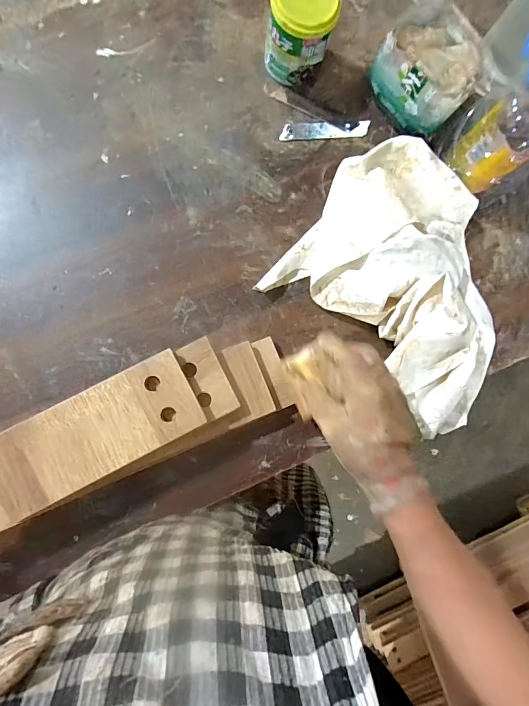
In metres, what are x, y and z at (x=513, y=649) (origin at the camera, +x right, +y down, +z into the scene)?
(0.176, 0.210, 0.271)

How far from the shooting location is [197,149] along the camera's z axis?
1.377ft

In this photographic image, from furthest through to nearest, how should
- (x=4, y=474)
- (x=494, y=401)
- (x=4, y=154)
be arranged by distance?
(x=494, y=401)
(x=4, y=154)
(x=4, y=474)

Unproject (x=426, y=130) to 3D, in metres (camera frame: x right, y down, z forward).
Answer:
(0.171, -0.236, 0.420)

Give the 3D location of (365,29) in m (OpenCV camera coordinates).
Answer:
(0.114, -0.365, 0.448)

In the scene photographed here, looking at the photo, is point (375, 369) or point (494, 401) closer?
point (375, 369)

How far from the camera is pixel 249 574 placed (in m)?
0.229

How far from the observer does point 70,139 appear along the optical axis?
1.318 feet

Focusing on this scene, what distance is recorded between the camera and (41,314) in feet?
1.275

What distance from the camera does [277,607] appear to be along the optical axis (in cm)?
20.6

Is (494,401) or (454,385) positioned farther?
(494,401)

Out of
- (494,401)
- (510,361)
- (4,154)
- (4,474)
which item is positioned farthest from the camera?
(494,401)

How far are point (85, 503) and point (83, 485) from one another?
6.9 centimetres

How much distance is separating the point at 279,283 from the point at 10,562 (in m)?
0.401

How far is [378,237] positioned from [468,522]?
3.819 ft

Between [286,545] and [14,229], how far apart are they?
43.5 centimetres

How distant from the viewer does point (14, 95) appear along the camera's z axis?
39.7 centimetres

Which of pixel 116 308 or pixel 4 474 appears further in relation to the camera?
pixel 116 308

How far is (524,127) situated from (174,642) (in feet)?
1.637

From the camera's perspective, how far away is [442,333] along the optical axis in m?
0.382

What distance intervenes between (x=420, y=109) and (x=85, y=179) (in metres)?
0.355

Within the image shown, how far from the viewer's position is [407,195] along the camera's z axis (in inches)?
16.94

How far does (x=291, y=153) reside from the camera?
0.431m
